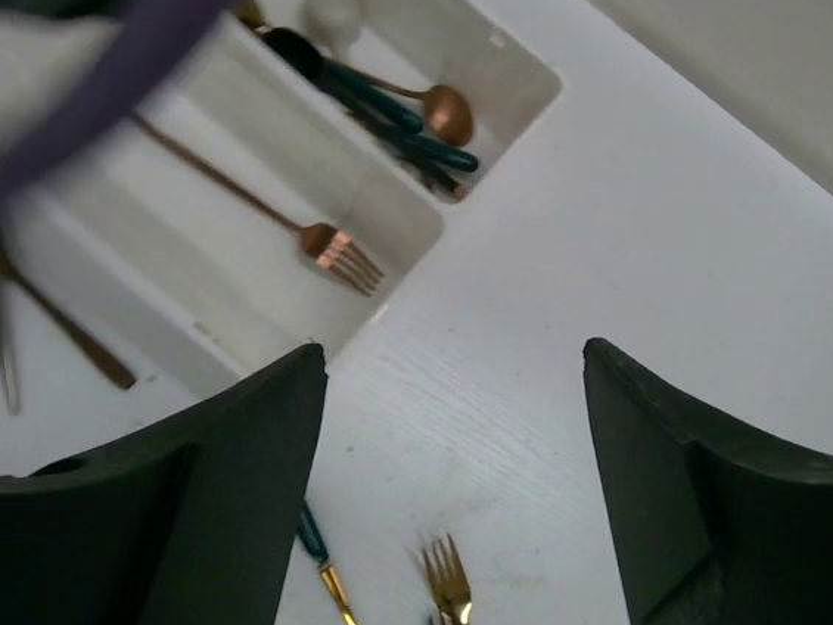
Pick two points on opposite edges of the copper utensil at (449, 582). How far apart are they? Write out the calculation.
Physical span ~ 2.3 cm
Endpoints: (431, 588), (466, 577)
Span in the image = sqrt((466 - 431)**2 + (588 - 577)**2) = 37 px
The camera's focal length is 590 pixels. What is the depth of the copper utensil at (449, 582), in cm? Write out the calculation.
Depth = focal length * physical span / span in the image = 590 * 2.3 / 37 = 36.7 cm
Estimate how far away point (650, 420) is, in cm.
9.0
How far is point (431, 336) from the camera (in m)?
0.414
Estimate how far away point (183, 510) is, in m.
0.076
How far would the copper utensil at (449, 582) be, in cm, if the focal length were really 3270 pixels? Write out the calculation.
Depth = focal length * physical span / span in the image = 3270 * 2.3 / 37 = 203.3 cm
